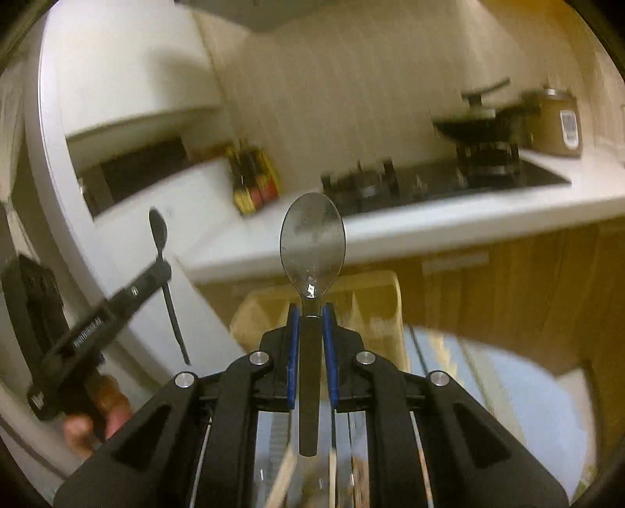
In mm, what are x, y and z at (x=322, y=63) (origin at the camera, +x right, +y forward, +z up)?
(41, 733, 761)

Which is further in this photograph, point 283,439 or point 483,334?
point 483,334

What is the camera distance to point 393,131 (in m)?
0.82

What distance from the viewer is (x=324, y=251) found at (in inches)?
5.40

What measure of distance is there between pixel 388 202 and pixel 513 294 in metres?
0.39

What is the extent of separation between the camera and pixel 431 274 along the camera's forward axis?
1.462ft

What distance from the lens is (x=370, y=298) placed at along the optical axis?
0.854 ft

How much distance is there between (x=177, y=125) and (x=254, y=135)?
1.206 feet

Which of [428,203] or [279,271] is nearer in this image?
[428,203]

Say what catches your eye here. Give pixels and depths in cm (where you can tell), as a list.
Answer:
- metal spoon [313, 246]: 13.8 cm
- patterned cloth [508, 399]

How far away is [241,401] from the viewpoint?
0.198 feet

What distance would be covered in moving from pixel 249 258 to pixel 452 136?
2.137 ft

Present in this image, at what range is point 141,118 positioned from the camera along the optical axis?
54.0 cm

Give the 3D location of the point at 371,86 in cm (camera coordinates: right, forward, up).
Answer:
(23.1, 74.1, 65.2)

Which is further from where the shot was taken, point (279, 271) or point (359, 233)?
point (279, 271)

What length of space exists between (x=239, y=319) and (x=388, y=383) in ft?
0.81

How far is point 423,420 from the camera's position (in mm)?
60

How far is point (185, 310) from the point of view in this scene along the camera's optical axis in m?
0.64
